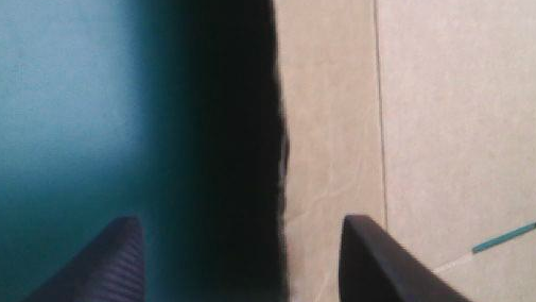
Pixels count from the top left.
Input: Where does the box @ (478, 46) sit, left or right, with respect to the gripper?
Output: I'd say right.
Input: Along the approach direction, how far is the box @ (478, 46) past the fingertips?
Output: Approx. 5.7 in.
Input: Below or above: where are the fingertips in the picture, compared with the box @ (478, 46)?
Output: The fingertips appear below the box @ (478, 46) in the picture.
